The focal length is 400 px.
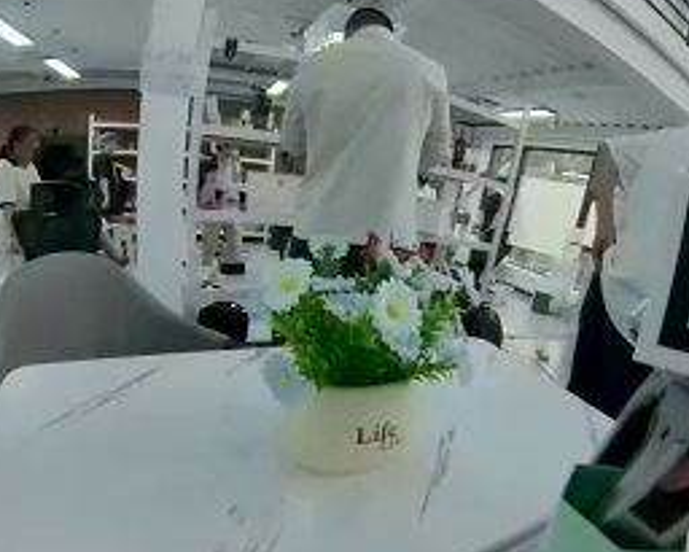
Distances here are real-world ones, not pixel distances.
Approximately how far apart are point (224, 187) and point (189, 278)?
529 millimetres

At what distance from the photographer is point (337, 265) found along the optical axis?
0.36 meters

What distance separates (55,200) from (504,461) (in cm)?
246.1

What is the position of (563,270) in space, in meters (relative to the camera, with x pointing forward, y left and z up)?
(5.020, -2.902, 0.179)

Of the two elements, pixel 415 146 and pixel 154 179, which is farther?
pixel 154 179

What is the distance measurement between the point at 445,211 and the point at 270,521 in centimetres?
244.8

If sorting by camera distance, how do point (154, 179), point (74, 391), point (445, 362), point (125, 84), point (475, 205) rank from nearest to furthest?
1. point (445, 362)
2. point (74, 391)
3. point (154, 179)
4. point (475, 205)
5. point (125, 84)

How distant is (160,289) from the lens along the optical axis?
206.3 cm

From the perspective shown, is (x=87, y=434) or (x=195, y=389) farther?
(x=195, y=389)

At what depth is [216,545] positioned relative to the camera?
0.23 m

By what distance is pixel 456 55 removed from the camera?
13.045ft

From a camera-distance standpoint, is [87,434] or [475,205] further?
[475,205]

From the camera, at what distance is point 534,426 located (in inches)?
16.20

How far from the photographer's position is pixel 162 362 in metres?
0.48

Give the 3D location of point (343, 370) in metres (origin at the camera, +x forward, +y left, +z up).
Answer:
(0.290, 0.002, -0.068)

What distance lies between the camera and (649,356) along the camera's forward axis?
0.369 feet

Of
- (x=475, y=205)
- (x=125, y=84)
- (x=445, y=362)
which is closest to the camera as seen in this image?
(x=445, y=362)

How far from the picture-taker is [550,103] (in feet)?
15.15

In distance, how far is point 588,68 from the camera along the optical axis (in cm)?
345.6

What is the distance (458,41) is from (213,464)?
166.86 inches

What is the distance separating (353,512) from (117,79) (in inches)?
250.22

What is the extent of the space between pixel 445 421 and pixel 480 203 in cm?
278.2

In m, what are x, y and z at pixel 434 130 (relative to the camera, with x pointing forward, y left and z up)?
(1.249, -0.265, 0.455)
